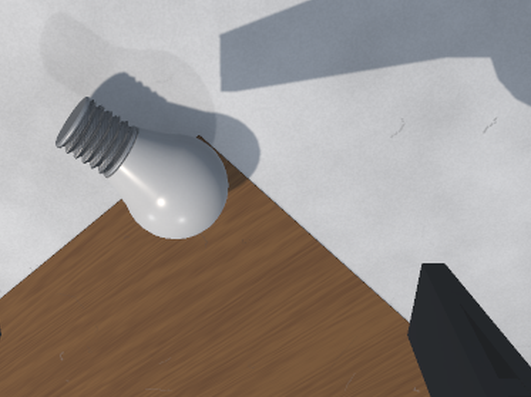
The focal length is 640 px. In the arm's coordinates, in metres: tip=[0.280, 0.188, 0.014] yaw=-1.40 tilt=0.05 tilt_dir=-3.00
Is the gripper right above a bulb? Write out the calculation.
Bulb: pixel (150, 170)
Where the gripper would land: (202, 81)
Error right in the picture ≈ -0.015 m
Error up in the picture ≈ -0.014 m
Picture right, in the arm's axes = (cos(yaw), sin(yaw)) = (cos(-1.40), sin(-1.40)) = (0.170, -0.985)
Picture up, in the arm's axes = (-sin(yaw), cos(yaw)) = (0.985, 0.170)
Move = error right * picture right + error up * picture up = -0.015 * (0.170, -0.985) + (-0.014) * (0.985, 0.170) = (-0.016, 0.012) m
New position = tip + move = (0.280, 0.188) + (-0.016, 0.012) = (0.264, 0.200) m
Distance to move = sqrt((-0.016)^2 + 0.012^2) = 0.02000 m
Lined up (within 0.02 m)? 0.02000 >= 0.02, so no
